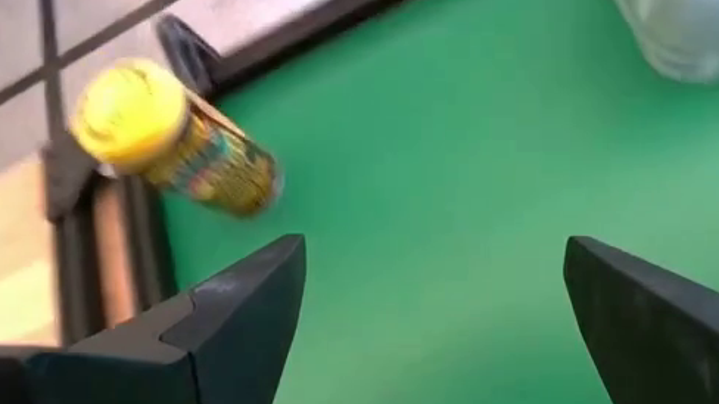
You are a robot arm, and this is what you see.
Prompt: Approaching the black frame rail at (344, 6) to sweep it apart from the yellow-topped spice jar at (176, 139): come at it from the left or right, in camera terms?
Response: Left

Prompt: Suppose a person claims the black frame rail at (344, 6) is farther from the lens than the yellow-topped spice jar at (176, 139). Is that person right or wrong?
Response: Right

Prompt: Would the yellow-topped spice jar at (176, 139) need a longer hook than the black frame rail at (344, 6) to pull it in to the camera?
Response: No

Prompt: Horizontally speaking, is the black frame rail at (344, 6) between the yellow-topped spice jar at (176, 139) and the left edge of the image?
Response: No

